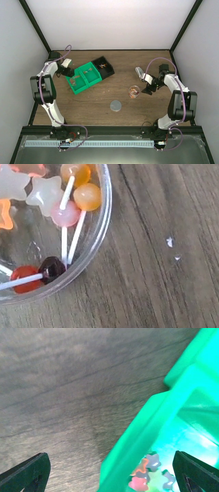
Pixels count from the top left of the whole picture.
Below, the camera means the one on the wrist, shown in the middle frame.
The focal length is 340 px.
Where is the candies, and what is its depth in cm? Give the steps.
Location: (14, 195)
Endpoints: (0, 198), (14, 172)
Apparent size = √((14 - 0)² + (198 - 172)²) = 30 px
True size ≈ 1.6 cm
Distance = focal length × true size / apparent size = 340 × 1.6 / 30 = 18.1 cm
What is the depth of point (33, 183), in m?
0.171
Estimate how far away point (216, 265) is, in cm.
18.0
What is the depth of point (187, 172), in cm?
18.7
